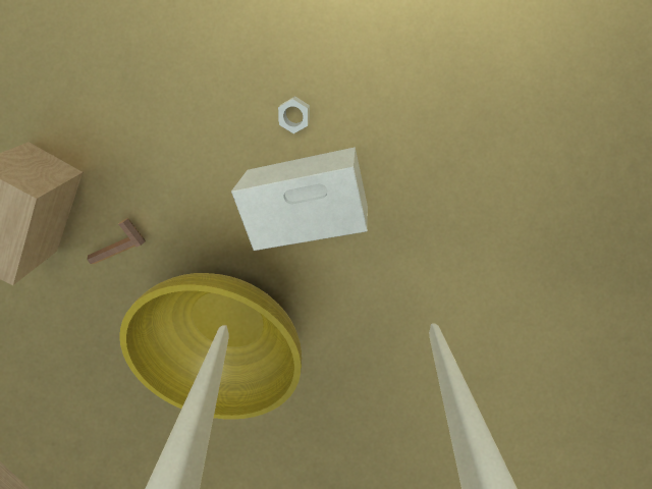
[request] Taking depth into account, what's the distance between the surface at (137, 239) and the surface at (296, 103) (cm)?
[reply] 14.4 centimeters
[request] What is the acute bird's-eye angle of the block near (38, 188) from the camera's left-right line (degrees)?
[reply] 57 degrees
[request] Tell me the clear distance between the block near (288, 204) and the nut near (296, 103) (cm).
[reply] 1.7 centimeters
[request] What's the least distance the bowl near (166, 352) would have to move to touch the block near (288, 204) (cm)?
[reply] 2.8 centimeters
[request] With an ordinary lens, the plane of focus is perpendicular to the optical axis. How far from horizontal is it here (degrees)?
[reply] 30 degrees
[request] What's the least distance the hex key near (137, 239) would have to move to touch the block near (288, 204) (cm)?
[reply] 8.6 centimeters
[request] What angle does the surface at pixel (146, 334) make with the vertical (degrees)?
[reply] 28 degrees
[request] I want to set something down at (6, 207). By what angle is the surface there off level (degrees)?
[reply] 0 degrees
